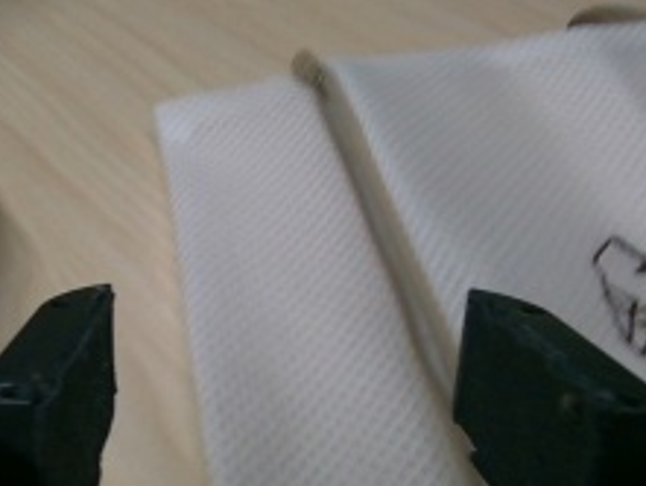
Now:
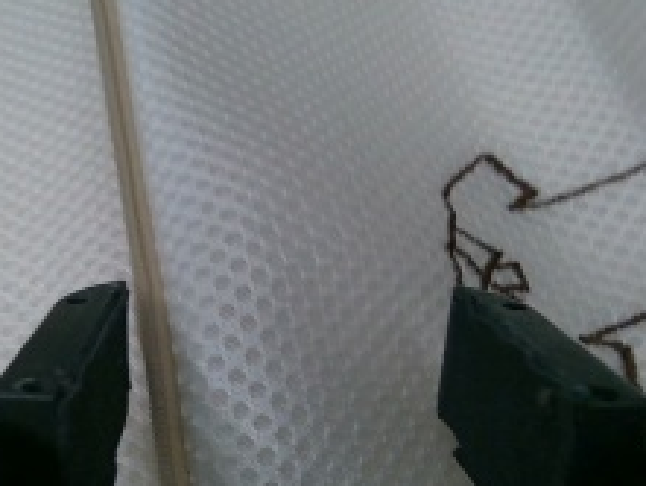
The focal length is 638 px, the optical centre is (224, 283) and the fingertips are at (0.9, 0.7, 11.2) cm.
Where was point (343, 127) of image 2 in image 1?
[516, 219]
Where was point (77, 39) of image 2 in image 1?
[323, 160]
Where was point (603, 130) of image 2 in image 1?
out of view
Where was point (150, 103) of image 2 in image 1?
[390, 206]
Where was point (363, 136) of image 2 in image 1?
[531, 225]
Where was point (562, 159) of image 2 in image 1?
out of view
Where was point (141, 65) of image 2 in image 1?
[379, 180]
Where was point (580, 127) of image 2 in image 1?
out of view
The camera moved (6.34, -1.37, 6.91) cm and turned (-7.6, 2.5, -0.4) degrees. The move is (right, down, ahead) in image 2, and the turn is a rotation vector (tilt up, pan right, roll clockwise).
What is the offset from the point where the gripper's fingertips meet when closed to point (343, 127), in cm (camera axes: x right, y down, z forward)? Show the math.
Same point in image 1: (516, 219)
Lens distortion: small
With the camera's turn undone = (516, 219) rotated by (7.6, -2.5, 0.4) degrees = (490, 136)
Parallax in x = 490 - 343 = 147 px
Pixels from centre = 490 - 224 = 266 px
Depth = (focal length · move right - pixels from centre · move ahead) / parallax = (638 · 6.34 - 266 · 6.91) / 147 = (4044.92 - 1838.06) / 147 = 2206.86 / 147 = 15.0 cm
Right of the camera = (x - centre x) · depth / focal length = (343 - 224) · 15.0 / 638 = 2.8 cm
Down from the camera = (y - centre y) · depth / focal length = (127 - 283) · 15.0 / 638 = -3.7 cm
Offset = (right, down, depth) - fingertips = (2.8, -3.7, 15.0) - (0.9, 0.7, 11.2) = (1.9, -4.4, 3.8) cm
Between the fingers? no
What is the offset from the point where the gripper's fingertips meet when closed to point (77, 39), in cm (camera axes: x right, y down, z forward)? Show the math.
Same point in image 1: (323, 160)
Lens distortion: small
With the camera's turn undone = (323, 160) rotated by (7.6, -2.5, 0.4) degrees = (299, 71)
Parallax in x = 299 - 77 = 222 px
Pixels from centre = 299 - 224 = 75 px
Depth = (focal length · move right - pixels from centre · move ahead) / parallax = (638 · 6.34 - 75 · 6.91) / 222 = (4044.92 - 518.25) / 222 = 3526.67 / 222 = 15.9 cm
Right of the camera = (x - centre x) · depth / focal length = (77 - 224) · 15.9 / 638 = -3.7 cm
Down from the camera = (y - centre y) · depth / focal length = (39 - 283) · 15.9 / 638 = -6.1 cm
Offset = (right, down, depth) - fingertips = (-3.7, -6.1, 15.9) - (0.9, 0.7, 11.2) = (-4.6, -6.8, 4.7) cm
Between the fingers? no
